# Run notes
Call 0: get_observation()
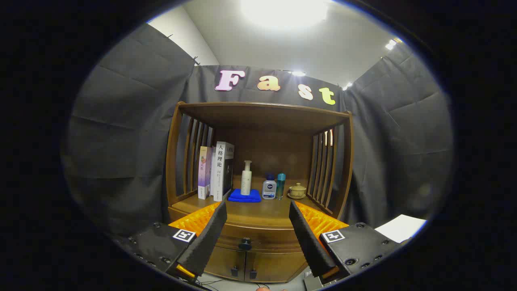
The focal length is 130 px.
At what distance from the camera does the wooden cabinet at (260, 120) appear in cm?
48.3 cm
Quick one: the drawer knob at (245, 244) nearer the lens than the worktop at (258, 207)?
yes
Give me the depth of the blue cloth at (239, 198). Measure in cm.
50.4 cm
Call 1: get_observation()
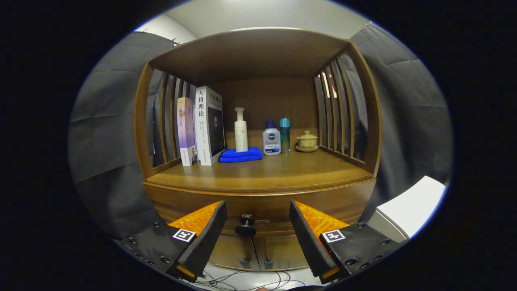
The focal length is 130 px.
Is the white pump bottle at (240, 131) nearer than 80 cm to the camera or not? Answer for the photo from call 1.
yes
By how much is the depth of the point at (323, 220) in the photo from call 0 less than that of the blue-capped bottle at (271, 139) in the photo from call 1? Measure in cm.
34.6 cm
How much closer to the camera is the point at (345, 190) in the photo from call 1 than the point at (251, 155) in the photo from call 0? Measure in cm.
47.3 cm
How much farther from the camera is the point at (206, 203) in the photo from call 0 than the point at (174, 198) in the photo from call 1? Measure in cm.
21.6 cm
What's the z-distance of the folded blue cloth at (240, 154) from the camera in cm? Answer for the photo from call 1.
40.2 cm
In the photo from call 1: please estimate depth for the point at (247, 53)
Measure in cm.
27.6 cm
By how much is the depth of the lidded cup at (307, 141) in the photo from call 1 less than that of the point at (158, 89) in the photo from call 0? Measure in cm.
27.2 cm
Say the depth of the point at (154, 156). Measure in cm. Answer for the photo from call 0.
71.2 cm
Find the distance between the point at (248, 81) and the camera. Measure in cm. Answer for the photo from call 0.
127.5 cm
